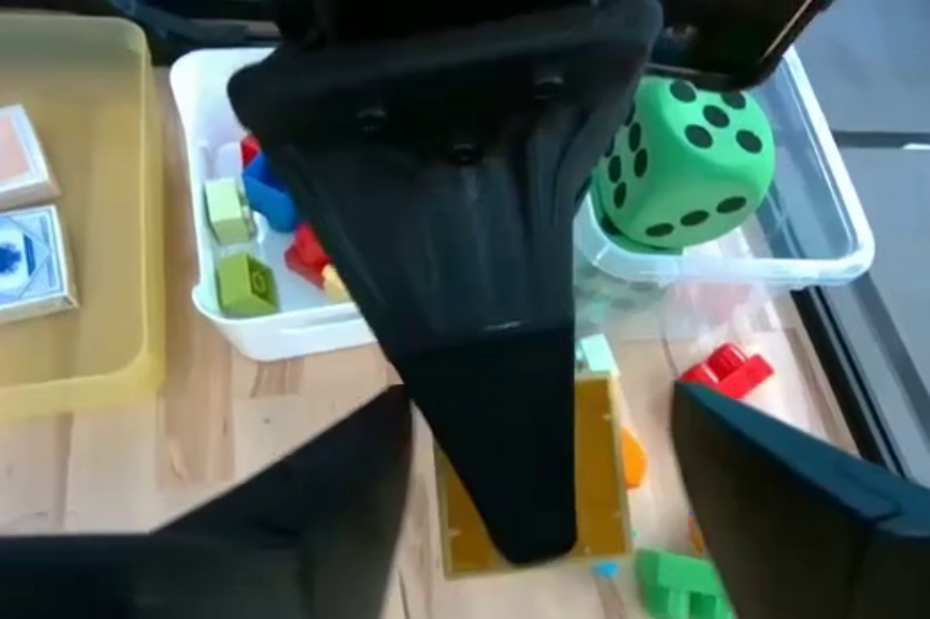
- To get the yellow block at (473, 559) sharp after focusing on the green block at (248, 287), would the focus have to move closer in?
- Yes.
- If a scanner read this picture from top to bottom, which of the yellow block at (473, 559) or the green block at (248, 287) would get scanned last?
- The yellow block.
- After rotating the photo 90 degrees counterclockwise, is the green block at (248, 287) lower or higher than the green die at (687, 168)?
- Lower.
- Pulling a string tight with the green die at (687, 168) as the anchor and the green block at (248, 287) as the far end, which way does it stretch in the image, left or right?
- Left.
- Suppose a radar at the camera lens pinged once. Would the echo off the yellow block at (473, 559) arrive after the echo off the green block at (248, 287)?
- No.
